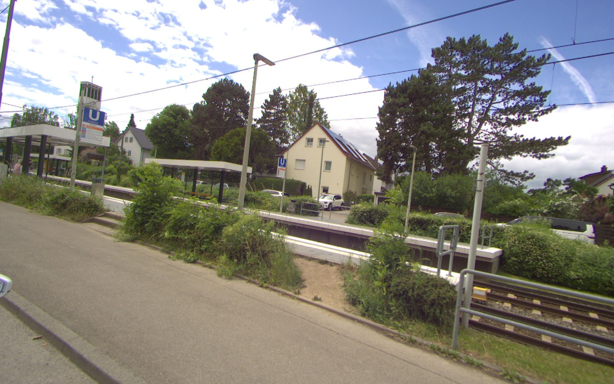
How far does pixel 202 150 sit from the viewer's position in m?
45.1

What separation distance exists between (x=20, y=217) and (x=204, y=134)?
37.5 metres

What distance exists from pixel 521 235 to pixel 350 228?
6.85 meters

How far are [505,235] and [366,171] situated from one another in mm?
31045

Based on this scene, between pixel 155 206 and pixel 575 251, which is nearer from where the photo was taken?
pixel 155 206

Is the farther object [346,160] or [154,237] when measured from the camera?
[346,160]

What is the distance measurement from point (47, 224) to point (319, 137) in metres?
32.4

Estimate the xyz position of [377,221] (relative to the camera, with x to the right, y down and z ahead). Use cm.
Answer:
(378, 111, 1734)

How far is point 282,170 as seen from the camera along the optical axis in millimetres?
20246

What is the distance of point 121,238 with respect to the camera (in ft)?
23.6

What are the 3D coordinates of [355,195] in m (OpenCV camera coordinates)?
(5.58, -0.60, 37.04)

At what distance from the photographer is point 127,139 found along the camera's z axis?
220 ft

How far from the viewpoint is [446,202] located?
24.5 meters

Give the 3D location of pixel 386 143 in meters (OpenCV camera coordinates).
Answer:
(9.11, -6.42, 36.76)

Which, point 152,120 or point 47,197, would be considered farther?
point 152,120

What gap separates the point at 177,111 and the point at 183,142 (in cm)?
524

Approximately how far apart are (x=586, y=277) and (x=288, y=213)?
14850mm

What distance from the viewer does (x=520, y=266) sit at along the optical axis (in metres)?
12.5

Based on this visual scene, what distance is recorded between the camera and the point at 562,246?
39.6 feet

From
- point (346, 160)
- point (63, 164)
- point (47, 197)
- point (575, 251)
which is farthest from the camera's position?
point (63, 164)

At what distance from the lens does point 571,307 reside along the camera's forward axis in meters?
9.12

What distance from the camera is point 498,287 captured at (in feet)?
33.8

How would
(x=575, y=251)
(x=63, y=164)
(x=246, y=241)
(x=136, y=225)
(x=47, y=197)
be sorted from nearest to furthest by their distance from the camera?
(x=246, y=241)
(x=136, y=225)
(x=47, y=197)
(x=575, y=251)
(x=63, y=164)
